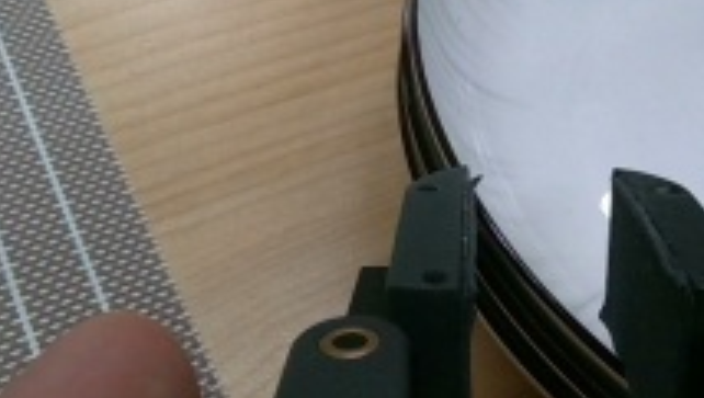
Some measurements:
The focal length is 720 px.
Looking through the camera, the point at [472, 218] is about 8.6 centimetres away.
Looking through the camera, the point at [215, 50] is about 18.5 centimetres away.
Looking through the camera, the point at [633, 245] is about 8.3 centimetres away.
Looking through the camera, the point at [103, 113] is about 17.1 centimetres away.
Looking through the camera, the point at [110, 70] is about 17.8 centimetres away.
